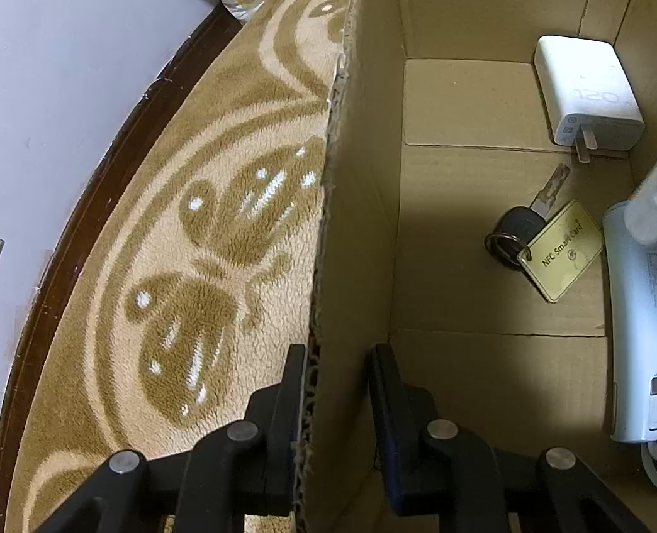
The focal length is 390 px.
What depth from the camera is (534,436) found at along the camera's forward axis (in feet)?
0.475

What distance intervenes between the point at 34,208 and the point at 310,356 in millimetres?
1045

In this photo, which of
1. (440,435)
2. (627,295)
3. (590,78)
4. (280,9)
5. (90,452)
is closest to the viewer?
(440,435)

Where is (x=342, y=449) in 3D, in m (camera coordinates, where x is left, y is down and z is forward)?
(-0.004, 0.051, 0.100)

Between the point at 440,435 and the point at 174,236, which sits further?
the point at 174,236

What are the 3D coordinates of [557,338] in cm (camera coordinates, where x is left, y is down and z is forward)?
(-10.4, 3.4, 15.4)

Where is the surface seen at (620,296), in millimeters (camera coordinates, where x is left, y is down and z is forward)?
(-130, 14, 138)

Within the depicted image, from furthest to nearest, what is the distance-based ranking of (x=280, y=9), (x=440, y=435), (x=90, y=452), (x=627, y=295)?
(x=280, y=9) → (x=90, y=452) → (x=627, y=295) → (x=440, y=435)

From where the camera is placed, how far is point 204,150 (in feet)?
0.919

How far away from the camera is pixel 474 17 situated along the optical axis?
17.4 cm

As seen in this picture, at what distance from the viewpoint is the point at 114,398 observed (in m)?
0.233

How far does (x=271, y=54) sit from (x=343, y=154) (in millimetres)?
265

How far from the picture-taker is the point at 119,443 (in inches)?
8.62

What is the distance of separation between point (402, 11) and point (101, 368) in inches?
12.18

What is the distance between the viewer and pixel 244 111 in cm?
28.1

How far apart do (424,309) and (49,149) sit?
1.002 m

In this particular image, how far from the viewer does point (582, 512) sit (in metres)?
0.052

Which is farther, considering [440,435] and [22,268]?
[22,268]

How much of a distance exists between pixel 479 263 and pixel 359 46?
11.6cm

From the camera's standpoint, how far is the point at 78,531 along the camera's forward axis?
1.90 inches

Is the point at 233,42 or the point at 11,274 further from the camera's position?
the point at 11,274

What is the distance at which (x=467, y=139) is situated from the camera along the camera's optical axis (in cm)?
19.4

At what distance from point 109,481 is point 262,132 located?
248 millimetres
